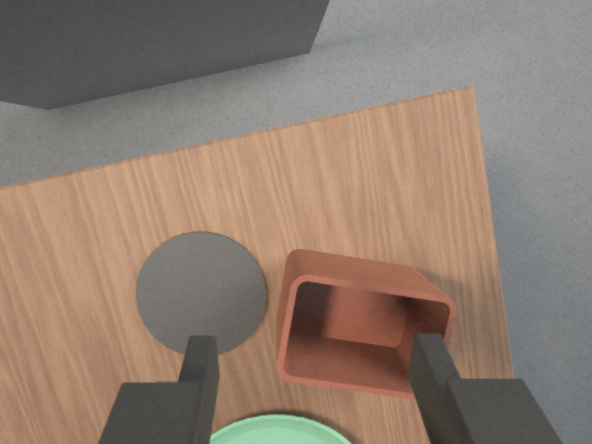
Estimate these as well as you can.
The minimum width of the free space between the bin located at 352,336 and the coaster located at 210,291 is 0.010 m.
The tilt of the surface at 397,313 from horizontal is 0°.
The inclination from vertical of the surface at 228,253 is 90°.
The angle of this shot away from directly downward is 10°.
